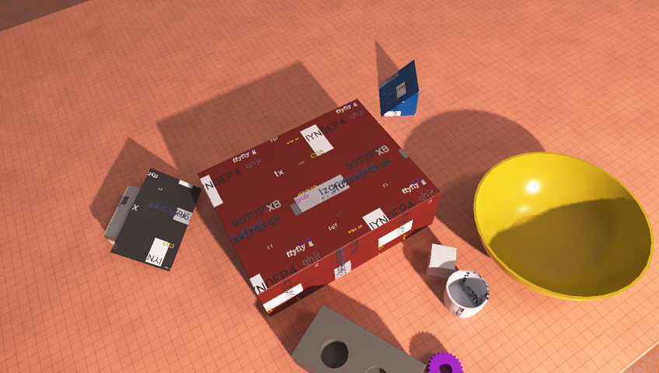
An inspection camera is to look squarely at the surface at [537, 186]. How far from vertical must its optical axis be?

47 deg.

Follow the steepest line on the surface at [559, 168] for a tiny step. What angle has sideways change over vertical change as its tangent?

24 deg.

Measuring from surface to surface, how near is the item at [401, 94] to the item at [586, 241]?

17.3 cm.

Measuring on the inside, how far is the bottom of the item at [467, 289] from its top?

3.4 cm.

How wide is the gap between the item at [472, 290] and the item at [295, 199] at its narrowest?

7.9 cm.

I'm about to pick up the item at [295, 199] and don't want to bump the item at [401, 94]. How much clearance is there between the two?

5.4 cm.

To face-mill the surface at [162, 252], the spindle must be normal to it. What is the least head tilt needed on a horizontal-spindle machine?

56 deg.

